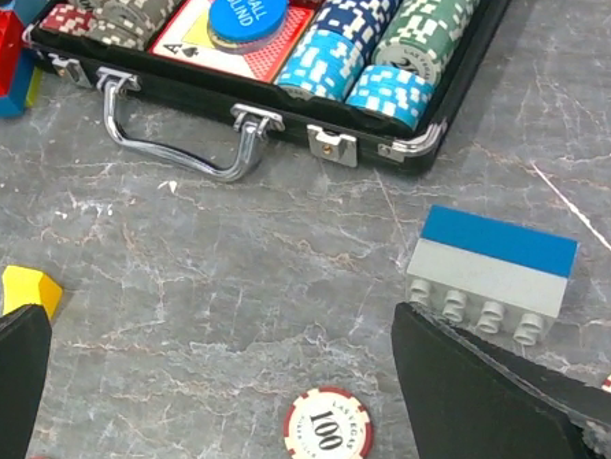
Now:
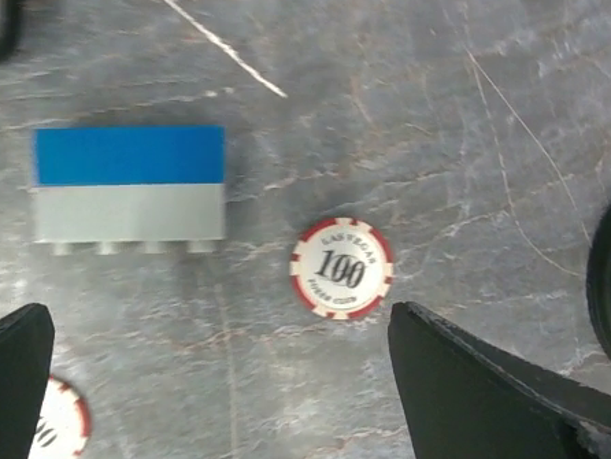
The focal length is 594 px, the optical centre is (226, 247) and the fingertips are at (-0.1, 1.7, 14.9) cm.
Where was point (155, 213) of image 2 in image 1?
[505, 281]
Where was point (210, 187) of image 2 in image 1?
[556, 278]
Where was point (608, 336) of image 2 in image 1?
out of view
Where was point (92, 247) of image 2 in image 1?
[445, 292]
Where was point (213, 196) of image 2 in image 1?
[556, 285]
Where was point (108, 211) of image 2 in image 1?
[468, 269]
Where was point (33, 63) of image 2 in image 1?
[430, 188]
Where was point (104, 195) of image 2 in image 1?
[468, 257]
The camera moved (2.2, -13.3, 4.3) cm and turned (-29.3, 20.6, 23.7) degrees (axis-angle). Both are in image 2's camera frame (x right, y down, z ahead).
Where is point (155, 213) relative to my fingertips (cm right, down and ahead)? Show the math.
In image 1: (505, 281)
Lens distortion: small
Corrected for the turn = (505, 281) rotated by (29.3, -20.6, -23.7) degrees = (220, -107)
Parallax in y = -107 - 213 = -320 px
Pixels from centre = -107 - 247 = -354 px
Depth = (focal length * move down - pixels from centre * move ahead) / parallax = (594 * (-13.3) - (-354) * 4.3) / (-320) = (-7900.2 - (-1522.2)) / (-320) = -6378 / (-320) = 19.9 cm
Right of the camera = (x - centre x) * depth / focal length = (155 - 226) * 19.9 / 594 = -2.4 cm
Down from the camera = (y - centre y) * depth / focal length = (213 - 247) * 19.9 / 594 = -1.1 cm
From the fingertips = (right, down, depth) - fingertips = (-2.4, -1.1, 19.9) - (-0.1, 1.7, 14.9) = (-2.3, -2.8, 5.0) cm
Between the fingers? no
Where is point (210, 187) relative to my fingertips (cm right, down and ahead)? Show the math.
In image 1: (556, 278)
Lens distortion: small
Corrected for the turn = (556, 278) rotated by (29.3, -20.6, -23.7) degrees = (265, -128)
Parallax in y = -128 - 187 = -315 px
Pixels from centre = -128 - 247 = -375 px
Depth = (focal length * move down - pixels from centre * move ahead) / parallax = (594 * (-13.3) - (-375) * 4.3) / (-315) = (-7900.2 - (-1612.5)) / (-315) = -6287.7 / (-315) = 20.0 cm
Right of the camera = (x - centre x) * depth / focal length = (210 - 226) * 20.0 / 594 = -0.5 cm
Down from the camera = (y - centre y) * depth / focal length = (187 - 247) * 20.0 / 594 = -2.0 cm
From the fingertips = (right, down, depth) - fingertips = (-0.5, -2.0, 20.0) - (-0.1, 1.7, 14.9) = (-0.4, -3.7, 5.1) cm
Between the fingers? no
